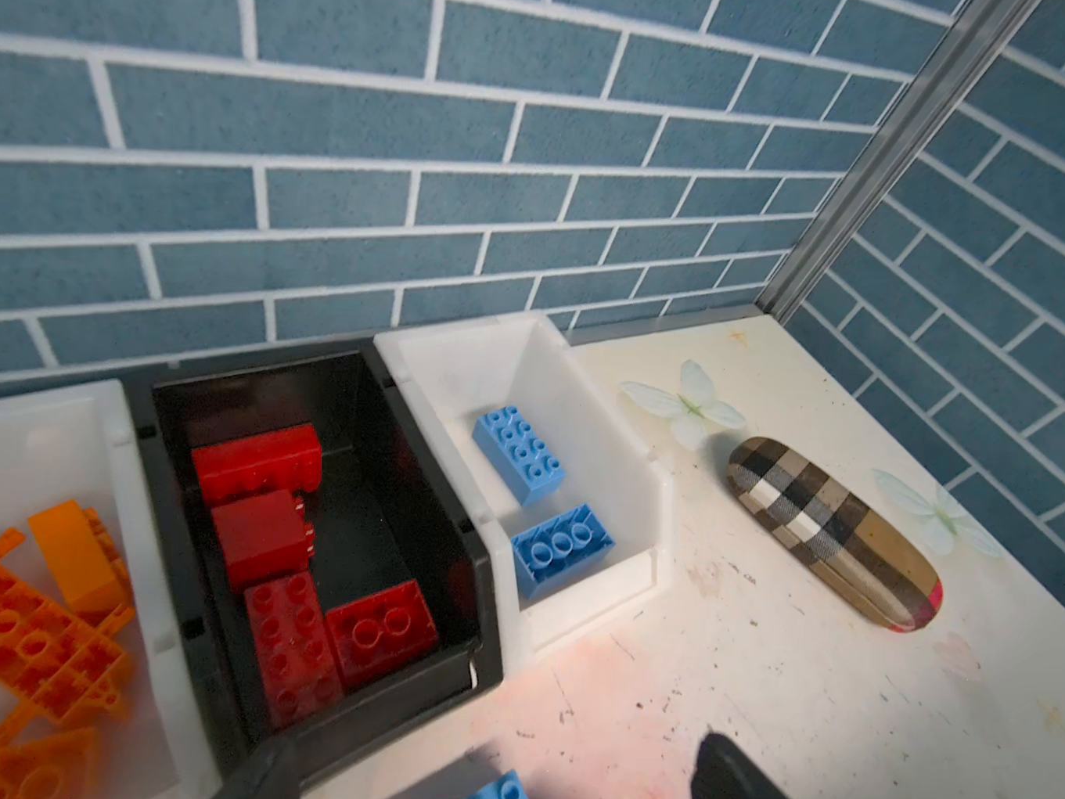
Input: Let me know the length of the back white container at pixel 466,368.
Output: Approximately 18.2 cm.
